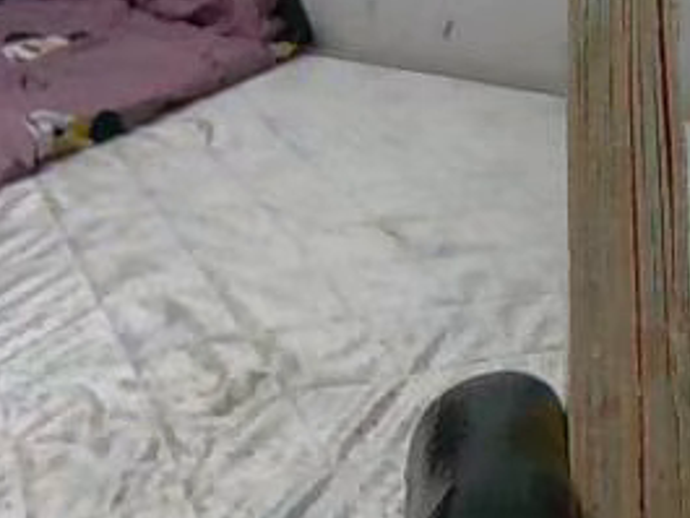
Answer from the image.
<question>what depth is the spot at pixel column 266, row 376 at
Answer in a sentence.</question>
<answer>I'd say 84.1 centimeters.</answer>
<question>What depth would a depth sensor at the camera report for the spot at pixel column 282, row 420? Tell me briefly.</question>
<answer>Depth: 78.7 centimeters.</answer>
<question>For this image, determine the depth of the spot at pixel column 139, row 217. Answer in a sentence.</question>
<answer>I'd say 111.8 centimeters.</answer>
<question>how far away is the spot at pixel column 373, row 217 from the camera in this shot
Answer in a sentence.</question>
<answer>Its depth is about 112.5 centimeters.</answer>
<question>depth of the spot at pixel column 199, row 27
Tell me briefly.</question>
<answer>Somewhere near 161.6 centimeters.</answer>
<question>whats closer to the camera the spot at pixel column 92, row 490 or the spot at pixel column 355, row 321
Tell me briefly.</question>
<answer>The spot at pixel column 92, row 490, it seems.</answer>
